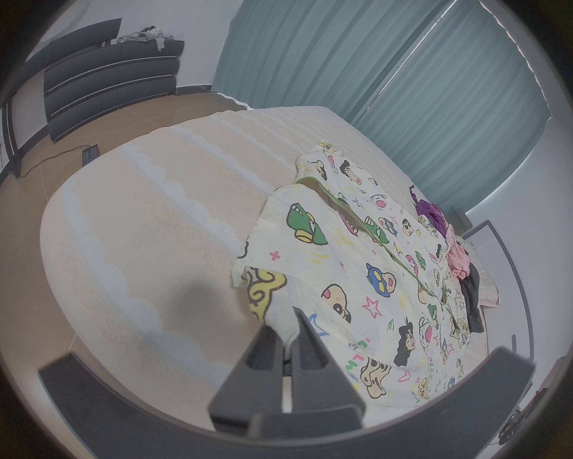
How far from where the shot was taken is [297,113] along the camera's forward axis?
1.494 ft

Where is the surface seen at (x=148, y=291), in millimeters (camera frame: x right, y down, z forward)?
(-82, 36, 69)

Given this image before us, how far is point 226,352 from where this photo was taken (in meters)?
0.072

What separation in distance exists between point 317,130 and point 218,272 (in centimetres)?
49.1

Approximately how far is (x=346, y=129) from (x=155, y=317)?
3.220 ft

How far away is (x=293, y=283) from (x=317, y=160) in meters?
0.205

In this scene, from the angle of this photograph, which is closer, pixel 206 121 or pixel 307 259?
pixel 307 259

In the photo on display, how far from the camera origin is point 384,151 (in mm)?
1245

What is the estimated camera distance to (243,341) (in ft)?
0.261

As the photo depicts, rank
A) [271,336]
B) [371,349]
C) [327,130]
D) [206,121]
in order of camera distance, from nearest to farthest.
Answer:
[271,336]
[371,349]
[206,121]
[327,130]

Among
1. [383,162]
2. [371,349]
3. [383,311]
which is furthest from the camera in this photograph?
[383,162]

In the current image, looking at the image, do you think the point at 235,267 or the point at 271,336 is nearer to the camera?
the point at 271,336

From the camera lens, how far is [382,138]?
3.848 feet

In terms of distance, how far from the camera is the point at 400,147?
115.3cm

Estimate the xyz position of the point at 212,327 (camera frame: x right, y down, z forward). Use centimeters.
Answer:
(-4.3, 5.7, 7.7)

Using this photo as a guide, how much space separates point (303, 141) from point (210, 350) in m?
0.359

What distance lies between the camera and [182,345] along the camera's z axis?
63 mm

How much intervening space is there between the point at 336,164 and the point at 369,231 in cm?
15.8

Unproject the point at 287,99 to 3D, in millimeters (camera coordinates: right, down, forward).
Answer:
(12, -1281, 1250)

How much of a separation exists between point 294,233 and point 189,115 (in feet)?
4.629

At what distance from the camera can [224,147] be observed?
0.175 metres

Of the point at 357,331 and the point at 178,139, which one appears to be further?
the point at 178,139

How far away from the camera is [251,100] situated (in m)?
1.346
